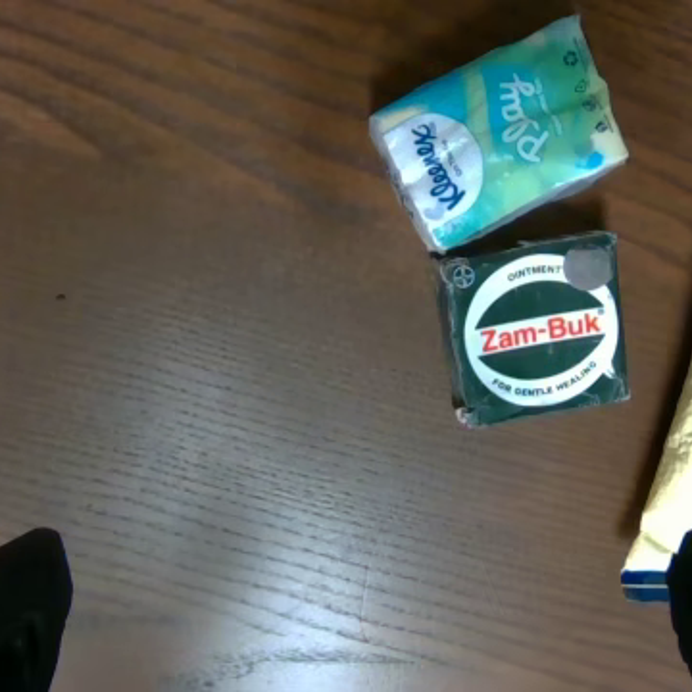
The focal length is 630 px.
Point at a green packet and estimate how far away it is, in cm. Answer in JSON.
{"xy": [498, 137], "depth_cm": 20.3}
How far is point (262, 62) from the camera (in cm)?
22.7
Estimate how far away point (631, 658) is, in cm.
28.1
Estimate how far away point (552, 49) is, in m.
0.201
